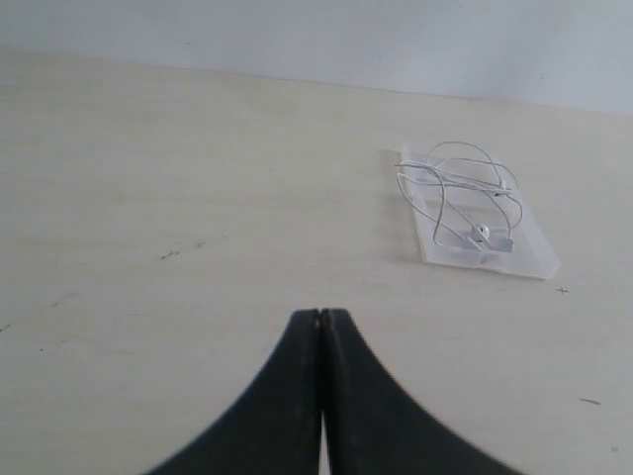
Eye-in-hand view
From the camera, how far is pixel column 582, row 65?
71.1 centimetres

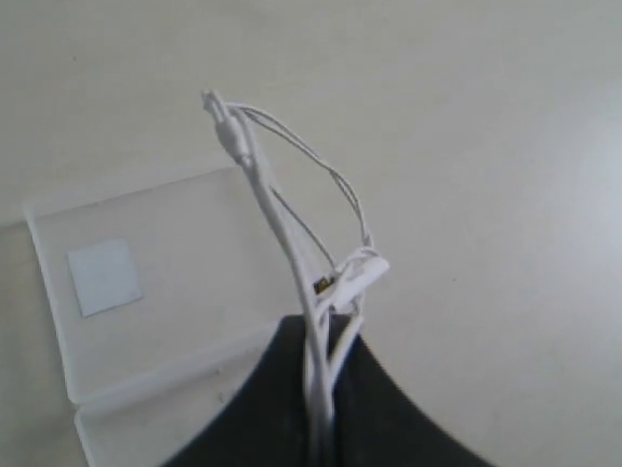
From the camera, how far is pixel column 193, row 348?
22.5 centimetres

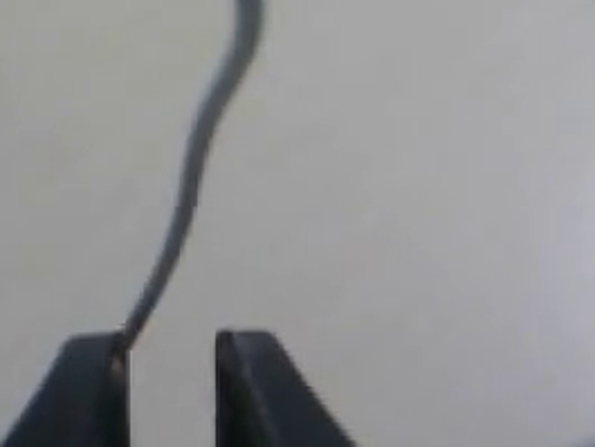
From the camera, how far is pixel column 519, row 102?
65.9 centimetres

